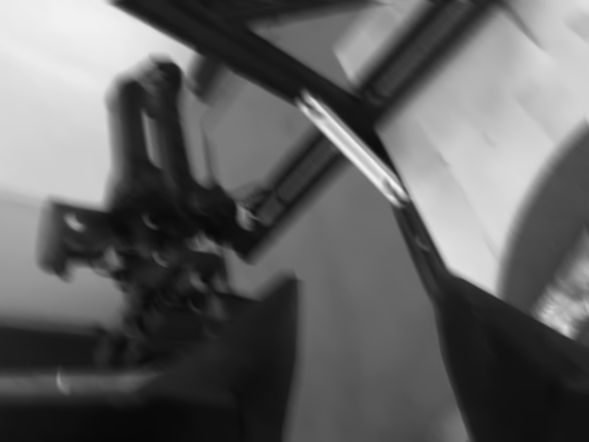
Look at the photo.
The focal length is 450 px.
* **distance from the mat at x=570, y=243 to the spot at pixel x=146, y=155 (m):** 0.5
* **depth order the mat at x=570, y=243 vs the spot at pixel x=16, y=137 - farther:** spot at pixel x=16, y=137
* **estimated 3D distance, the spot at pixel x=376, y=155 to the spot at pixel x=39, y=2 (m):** 3.2
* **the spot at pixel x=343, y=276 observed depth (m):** 1.7
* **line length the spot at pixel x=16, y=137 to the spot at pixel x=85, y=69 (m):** 0.7
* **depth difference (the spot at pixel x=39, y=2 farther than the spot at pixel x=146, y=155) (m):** 2.3
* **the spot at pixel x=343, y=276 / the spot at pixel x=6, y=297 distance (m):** 2.4
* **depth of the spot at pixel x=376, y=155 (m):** 0.5
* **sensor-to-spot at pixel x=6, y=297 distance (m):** 3.0
